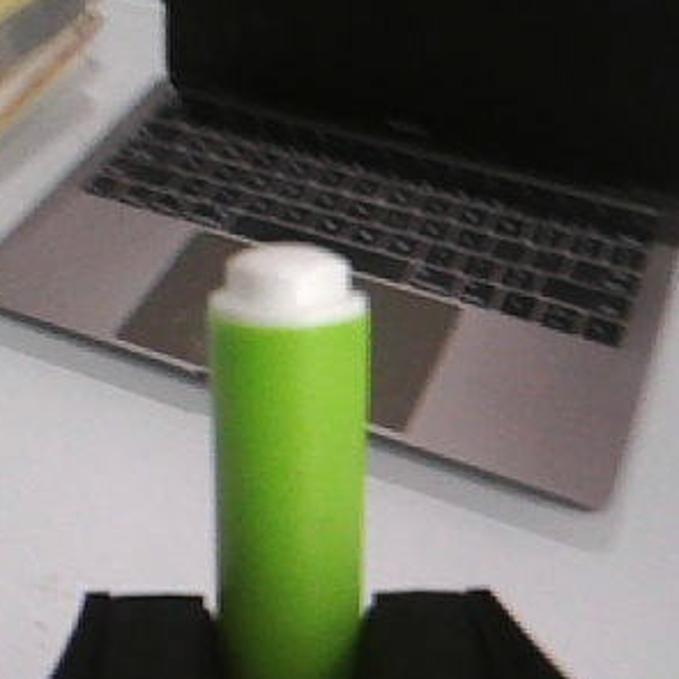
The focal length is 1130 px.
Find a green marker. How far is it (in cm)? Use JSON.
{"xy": [286, 321], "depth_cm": 9.4}
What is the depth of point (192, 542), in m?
0.44
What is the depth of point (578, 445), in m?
0.46
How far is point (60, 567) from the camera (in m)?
0.43
